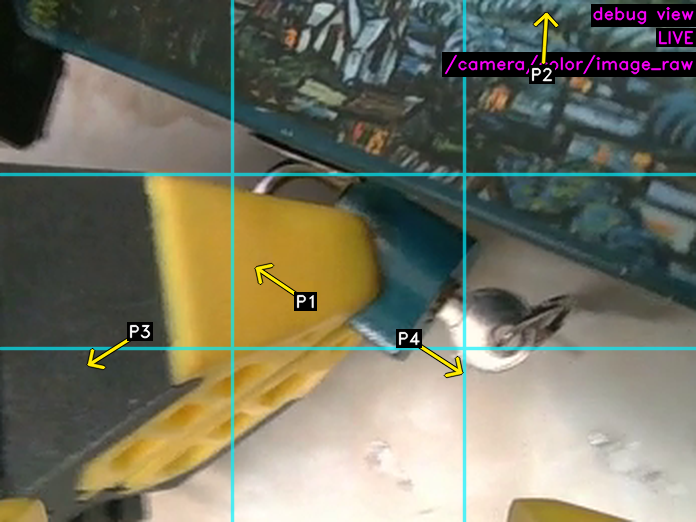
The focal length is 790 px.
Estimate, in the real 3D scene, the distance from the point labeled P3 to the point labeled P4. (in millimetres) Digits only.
86

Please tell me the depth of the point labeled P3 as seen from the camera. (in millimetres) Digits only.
120

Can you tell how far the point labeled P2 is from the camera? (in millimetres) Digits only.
96

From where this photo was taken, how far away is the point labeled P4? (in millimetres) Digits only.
176

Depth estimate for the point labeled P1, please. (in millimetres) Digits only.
126

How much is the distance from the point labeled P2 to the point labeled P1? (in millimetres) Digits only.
57

